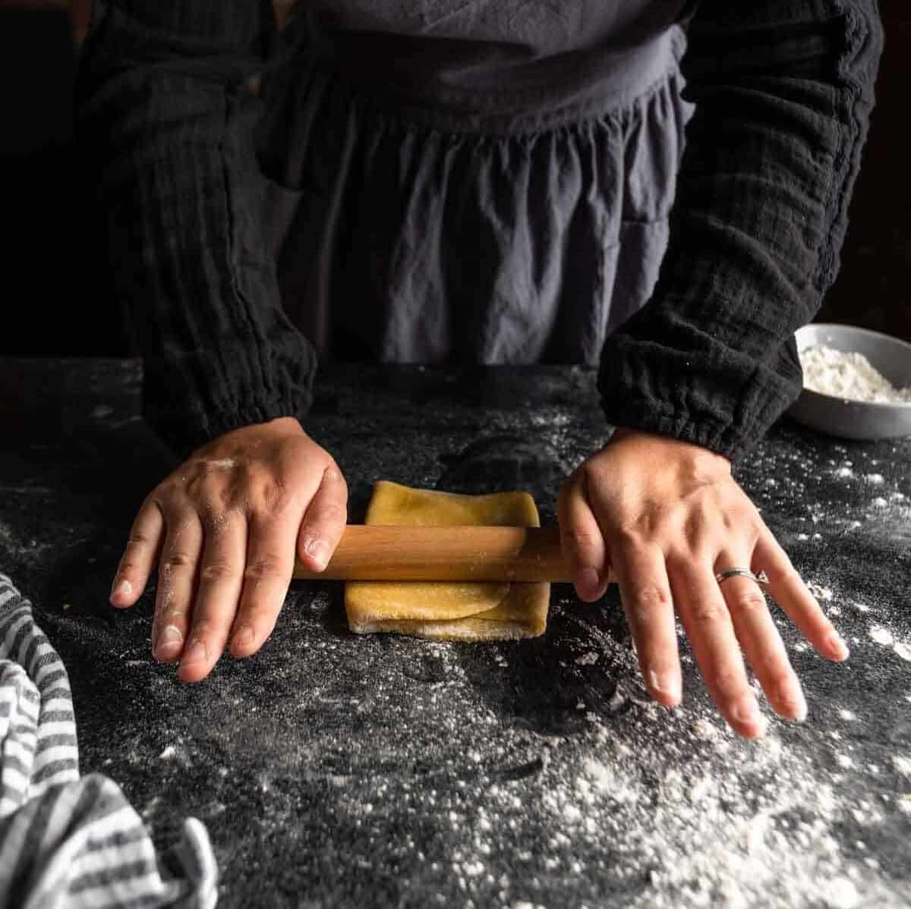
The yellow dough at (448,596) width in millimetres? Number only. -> 95
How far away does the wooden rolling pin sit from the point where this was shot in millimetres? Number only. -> 643
